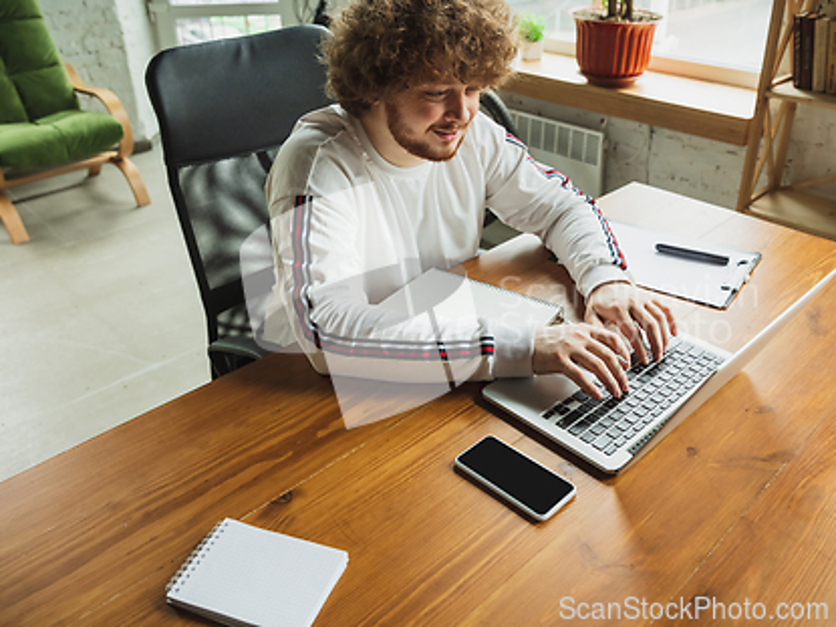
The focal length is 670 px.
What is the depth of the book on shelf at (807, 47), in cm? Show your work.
Opposite edges: (806, 12), (799, 88)
Physical size across the view: about 22.0 cm
Size in the image = sqrt((806 - 799)^2 + (88 - 12)^2) = 76 px
Distance = focal length * physical size / size in the image = 670 * 22.0 / 76 = 193.9 cm
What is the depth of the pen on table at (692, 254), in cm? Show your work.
Opposite edges: (655, 246), (729, 262)
Physical size across the view: about 14.5 cm
Size in the image = sqrt((729 - 655)^2 + (262 - 246)^2) = 76 px
Distance = focal length * physical size / size in the image = 670 * 14.5 / 76 = 127.8 cm
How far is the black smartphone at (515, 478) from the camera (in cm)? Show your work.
Opposite edges: (467, 448), (562, 508)
Physical size across the view: about 13.2 cm
Size in the image = sqrt((562 - 467)^2 + (508 - 448)^2) = 112 px
Distance = focal length * physical size / size in the image = 670 * 13.2 / 112 = 79.0 cm
